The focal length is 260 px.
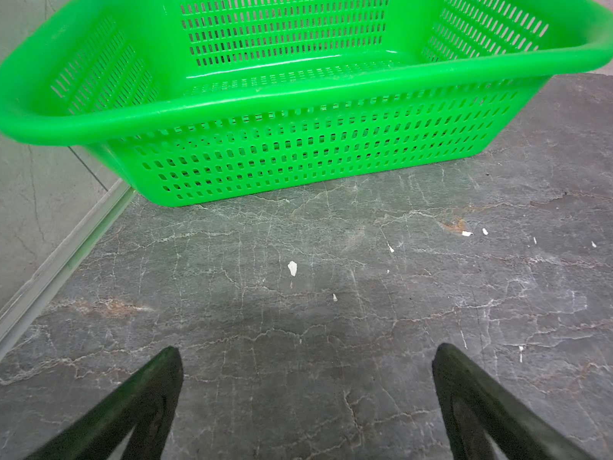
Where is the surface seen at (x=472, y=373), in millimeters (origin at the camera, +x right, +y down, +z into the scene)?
(49, 40, 77)

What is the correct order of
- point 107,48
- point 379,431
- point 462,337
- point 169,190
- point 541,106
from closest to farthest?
1. point 379,431
2. point 462,337
3. point 169,190
4. point 107,48
5. point 541,106

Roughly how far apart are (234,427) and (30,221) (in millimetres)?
232

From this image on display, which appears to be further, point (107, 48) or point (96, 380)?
point (107, 48)

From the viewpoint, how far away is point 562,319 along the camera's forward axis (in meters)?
0.154

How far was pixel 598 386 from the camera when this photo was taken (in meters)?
0.136

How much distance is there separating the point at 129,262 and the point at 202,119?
0.397 feet

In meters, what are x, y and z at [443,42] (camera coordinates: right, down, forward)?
(0.150, -0.192, 0.273)

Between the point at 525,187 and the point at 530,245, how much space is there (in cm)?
5.7

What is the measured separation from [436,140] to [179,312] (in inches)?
8.24

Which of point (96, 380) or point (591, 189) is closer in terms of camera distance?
point (96, 380)

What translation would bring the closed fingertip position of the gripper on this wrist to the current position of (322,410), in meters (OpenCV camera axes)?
(0.008, 0.038, 0.038)

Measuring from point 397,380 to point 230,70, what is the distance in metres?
0.333

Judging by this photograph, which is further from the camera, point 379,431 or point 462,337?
point 462,337

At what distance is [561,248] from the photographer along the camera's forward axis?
0.180 metres

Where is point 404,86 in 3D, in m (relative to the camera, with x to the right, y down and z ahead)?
(0.049, -0.067, 0.125)

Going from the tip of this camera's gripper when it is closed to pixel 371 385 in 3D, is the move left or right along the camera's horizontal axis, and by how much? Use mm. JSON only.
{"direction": "right", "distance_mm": 35}

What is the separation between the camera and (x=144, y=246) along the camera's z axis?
189 millimetres

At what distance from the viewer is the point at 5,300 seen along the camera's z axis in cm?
17.9

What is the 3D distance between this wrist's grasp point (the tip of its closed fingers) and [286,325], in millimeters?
63

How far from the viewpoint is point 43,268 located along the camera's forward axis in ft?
0.670

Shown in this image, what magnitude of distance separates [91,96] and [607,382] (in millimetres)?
354

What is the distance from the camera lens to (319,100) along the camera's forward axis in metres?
0.122

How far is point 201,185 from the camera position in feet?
0.596

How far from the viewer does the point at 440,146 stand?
7.77 inches

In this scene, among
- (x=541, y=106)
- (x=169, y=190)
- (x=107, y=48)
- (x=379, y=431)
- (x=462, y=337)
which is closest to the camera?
(x=379, y=431)

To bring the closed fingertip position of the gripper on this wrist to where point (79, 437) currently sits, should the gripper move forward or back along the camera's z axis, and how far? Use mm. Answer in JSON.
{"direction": "back", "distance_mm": 32}
